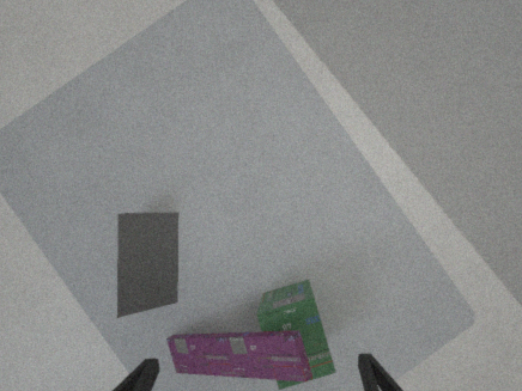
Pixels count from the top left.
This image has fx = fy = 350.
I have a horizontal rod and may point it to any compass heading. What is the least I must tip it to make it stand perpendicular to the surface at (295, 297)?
Approx. 1 deg.
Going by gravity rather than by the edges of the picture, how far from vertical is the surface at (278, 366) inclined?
Approx. 55 deg.
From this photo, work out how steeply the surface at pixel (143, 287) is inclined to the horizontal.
Approx. 51 deg.
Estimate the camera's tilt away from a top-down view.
Approx. 4 deg.
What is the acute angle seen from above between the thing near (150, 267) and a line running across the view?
Approx. 90 deg.
